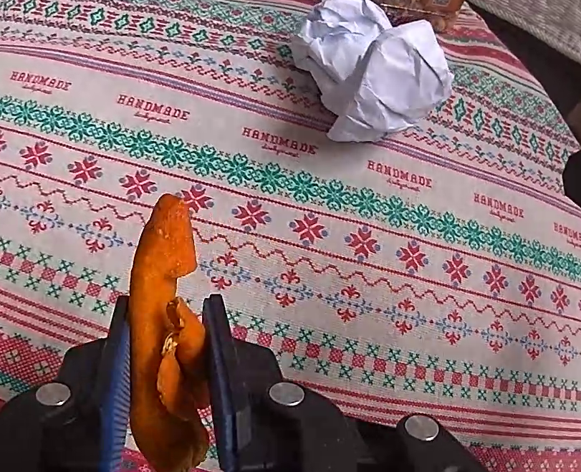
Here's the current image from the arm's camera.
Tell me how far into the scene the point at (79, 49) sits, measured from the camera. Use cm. 22.5 cm.
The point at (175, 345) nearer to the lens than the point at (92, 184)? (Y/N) Y.
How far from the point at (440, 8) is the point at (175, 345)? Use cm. 31.9 cm.
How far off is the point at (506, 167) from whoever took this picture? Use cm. 27.4 cm.
